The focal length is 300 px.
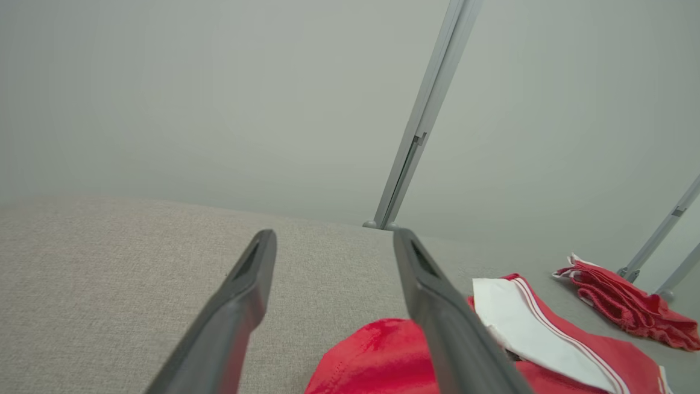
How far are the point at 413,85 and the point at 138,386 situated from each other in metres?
0.682

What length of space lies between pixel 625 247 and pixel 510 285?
1.031 metres

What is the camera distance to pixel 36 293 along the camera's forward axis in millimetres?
231

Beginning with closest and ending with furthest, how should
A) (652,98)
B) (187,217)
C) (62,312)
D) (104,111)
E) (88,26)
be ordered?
(62,312), (187,217), (88,26), (104,111), (652,98)

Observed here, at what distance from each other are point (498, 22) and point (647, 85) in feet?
1.585

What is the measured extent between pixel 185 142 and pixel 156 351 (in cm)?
53.0

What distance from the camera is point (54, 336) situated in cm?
20.4

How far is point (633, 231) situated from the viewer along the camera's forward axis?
100.4 cm

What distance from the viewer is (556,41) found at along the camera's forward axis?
693mm

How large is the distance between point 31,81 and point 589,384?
0.941 metres

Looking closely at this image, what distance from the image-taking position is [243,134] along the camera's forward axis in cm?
65.7

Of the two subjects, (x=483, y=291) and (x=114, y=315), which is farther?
(x=483, y=291)

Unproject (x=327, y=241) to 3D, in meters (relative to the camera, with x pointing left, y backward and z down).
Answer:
(0.032, -0.425, 0.063)

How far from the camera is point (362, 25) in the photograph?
605 mm

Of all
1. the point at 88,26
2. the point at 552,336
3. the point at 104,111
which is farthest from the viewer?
the point at 104,111

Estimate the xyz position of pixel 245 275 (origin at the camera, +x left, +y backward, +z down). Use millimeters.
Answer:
(29, -83, 22)

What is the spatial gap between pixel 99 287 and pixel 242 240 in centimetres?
15.0

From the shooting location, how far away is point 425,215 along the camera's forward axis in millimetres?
856

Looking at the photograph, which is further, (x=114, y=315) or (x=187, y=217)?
(x=187, y=217)

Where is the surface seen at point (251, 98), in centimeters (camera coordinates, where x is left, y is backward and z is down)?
(20.9, -62.8, -20.7)

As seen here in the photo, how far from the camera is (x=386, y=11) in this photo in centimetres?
60.2

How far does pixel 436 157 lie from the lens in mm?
780

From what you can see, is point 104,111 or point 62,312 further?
point 104,111
